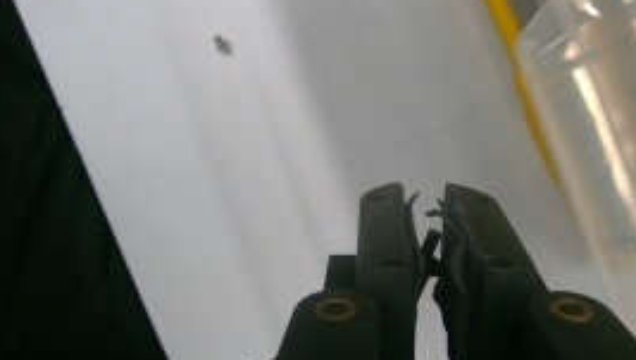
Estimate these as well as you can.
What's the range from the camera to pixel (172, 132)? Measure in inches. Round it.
16

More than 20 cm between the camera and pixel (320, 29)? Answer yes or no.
yes

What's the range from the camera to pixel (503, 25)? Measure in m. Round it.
0.37

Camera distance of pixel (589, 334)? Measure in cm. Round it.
6

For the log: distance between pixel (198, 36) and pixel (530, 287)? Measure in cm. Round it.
37

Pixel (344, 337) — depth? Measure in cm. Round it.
7

